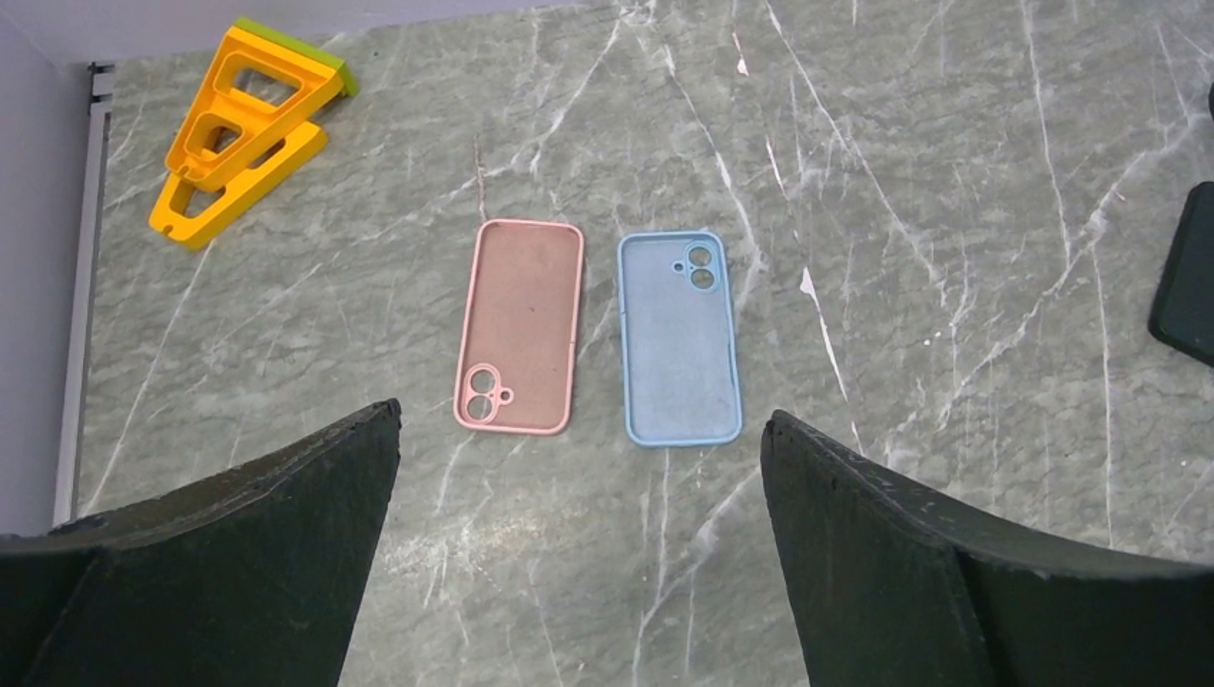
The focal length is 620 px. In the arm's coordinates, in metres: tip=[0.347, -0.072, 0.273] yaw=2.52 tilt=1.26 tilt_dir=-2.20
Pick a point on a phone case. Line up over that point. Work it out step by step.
Phone case: pixel (524, 289)
Where the gripper would land: (586, 522)
Error right in the image ≈ -0.046 m
Error up in the image ≈ 0.157 m
Image right, in the arm's axes = (cos(yaw), sin(yaw)) = (cos(2.52), sin(2.52)) = (-0.813, 0.582)
Image up, in the arm's axes = (-sin(yaw), cos(yaw)) = (-0.582, -0.813)
Move = error right * image right + error up * image up = -0.046 * (-0.813, 0.582) + 0.157 * (-0.582, -0.813) = (-0.054, -0.154) m
Target = tip + move = (0.347, -0.072) + (-0.054, -0.154) = (0.293, -0.226) m
Length of the move = sqrt((-0.054)^2 + (-0.154)^2) = 0.163 m
Lined up to begin with (within 0.02 m)? 0.163 >= 0.02, so no
